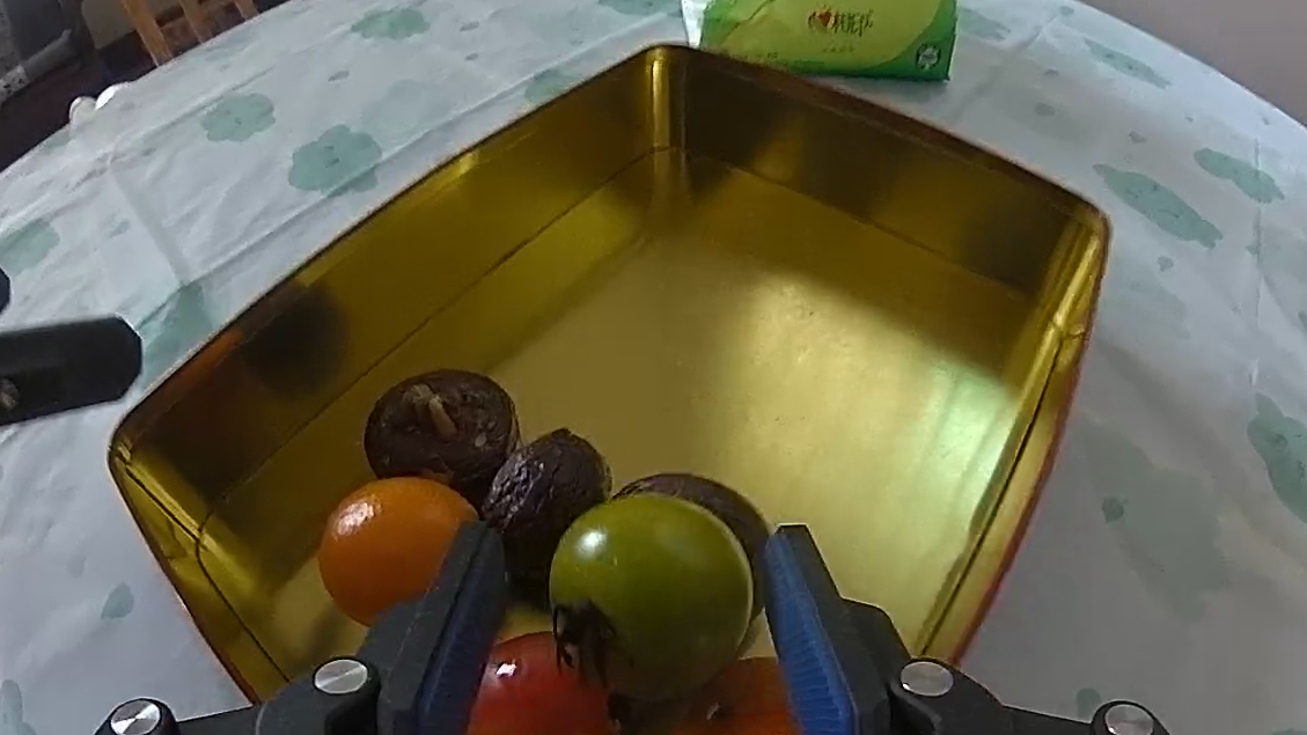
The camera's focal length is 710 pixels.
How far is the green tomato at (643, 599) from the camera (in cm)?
12.0
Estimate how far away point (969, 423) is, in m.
0.191
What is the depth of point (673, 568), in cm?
11.0
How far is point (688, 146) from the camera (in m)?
0.277
